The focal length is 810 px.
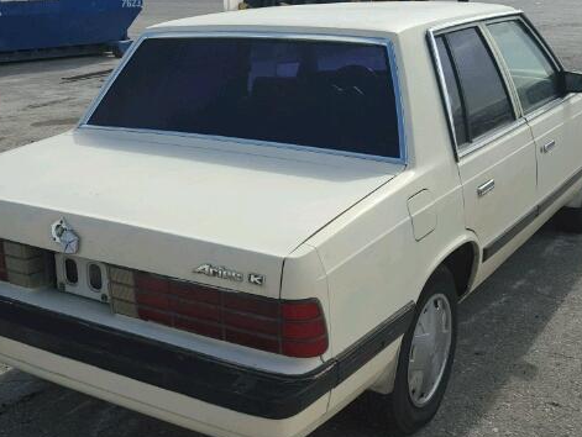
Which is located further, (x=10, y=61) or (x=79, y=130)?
(x=10, y=61)

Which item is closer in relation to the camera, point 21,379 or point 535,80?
point 21,379

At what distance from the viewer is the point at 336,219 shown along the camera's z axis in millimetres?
2619

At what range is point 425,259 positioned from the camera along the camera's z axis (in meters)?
3.00

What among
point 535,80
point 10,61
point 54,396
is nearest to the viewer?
point 54,396

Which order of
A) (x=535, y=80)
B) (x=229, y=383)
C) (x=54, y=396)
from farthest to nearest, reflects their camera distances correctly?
1. (x=535, y=80)
2. (x=54, y=396)
3. (x=229, y=383)

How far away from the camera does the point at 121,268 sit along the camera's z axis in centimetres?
266

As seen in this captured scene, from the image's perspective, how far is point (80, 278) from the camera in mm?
2805

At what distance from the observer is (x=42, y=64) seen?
14523 millimetres

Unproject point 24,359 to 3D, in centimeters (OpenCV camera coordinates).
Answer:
(-95, 50, 287)

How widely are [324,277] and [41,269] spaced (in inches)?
42.5

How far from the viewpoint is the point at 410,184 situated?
2.94 m

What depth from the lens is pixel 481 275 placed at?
3.71 m

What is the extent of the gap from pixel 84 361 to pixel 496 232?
76.5 inches

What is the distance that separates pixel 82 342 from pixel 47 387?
3.68 ft

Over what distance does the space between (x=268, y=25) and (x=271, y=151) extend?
2.13 ft

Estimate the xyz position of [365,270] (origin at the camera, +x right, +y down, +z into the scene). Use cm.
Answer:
(24, 17, 264)

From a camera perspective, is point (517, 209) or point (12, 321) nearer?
point (12, 321)

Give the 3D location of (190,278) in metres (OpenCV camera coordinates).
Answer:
(-0.31, 0.19, 2.52)

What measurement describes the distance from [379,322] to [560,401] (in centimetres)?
126

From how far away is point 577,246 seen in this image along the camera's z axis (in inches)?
213

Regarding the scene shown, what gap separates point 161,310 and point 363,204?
0.75 m

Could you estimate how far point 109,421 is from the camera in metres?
3.39
